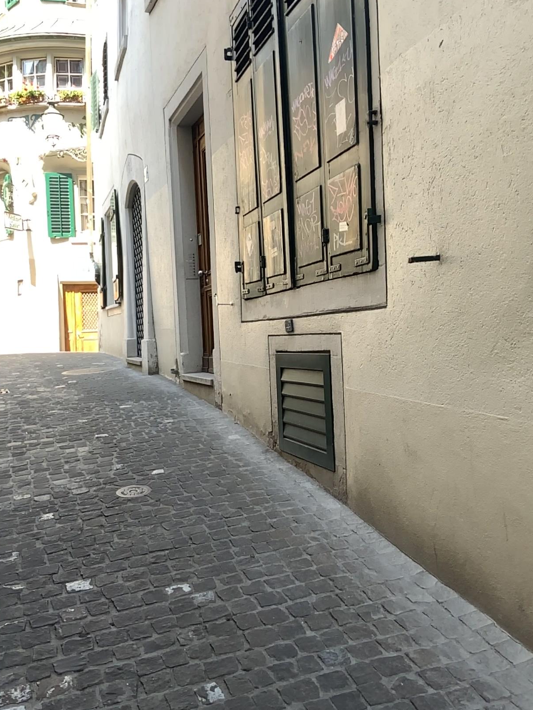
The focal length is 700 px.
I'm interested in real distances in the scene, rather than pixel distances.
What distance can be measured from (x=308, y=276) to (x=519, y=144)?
1.83 metres

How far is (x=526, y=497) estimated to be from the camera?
87.9 inches

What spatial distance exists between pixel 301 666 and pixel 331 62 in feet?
8.78

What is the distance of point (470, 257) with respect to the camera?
2.42 metres

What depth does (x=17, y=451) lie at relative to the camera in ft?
15.5

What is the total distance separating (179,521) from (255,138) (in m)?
2.40

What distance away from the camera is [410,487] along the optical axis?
2.94 metres

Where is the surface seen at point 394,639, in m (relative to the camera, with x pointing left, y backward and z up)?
(-0.43, -2.38, -0.95)

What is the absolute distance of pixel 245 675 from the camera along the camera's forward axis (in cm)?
221

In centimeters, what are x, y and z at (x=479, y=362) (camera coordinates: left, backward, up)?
(-73, -242, -3)

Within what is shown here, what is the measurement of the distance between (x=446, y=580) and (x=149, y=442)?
264 cm

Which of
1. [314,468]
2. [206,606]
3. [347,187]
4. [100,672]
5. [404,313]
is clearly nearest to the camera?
[100,672]

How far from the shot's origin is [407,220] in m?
2.81

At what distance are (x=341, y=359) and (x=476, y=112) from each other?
1525 mm

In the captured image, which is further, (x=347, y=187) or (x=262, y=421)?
(x=262, y=421)

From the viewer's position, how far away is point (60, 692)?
218cm

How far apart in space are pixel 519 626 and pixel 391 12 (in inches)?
92.8

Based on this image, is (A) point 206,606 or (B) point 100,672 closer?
(B) point 100,672

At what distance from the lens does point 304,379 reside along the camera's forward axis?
4022mm

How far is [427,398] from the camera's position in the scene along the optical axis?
9.05 feet

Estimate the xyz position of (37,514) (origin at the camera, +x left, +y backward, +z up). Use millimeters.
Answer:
(1161, -3612, -808)

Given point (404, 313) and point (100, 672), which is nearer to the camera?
point (100, 672)

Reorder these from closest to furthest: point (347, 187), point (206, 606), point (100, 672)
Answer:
point (100, 672), point (206, 606), point (347, 187)
